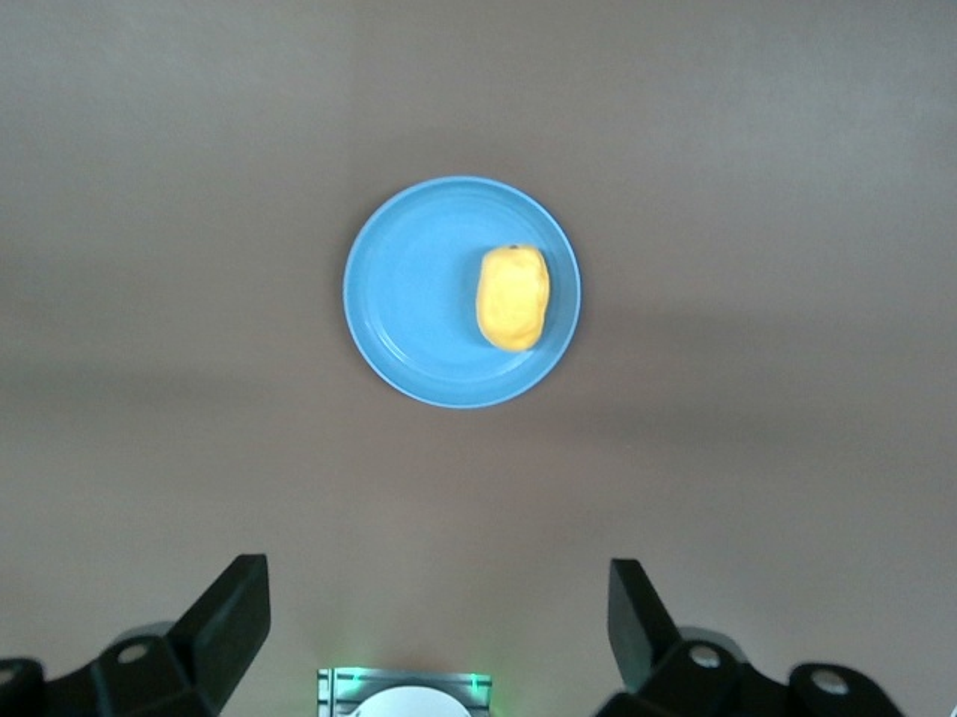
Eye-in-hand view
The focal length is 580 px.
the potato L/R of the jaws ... right
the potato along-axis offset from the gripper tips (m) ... 0.308
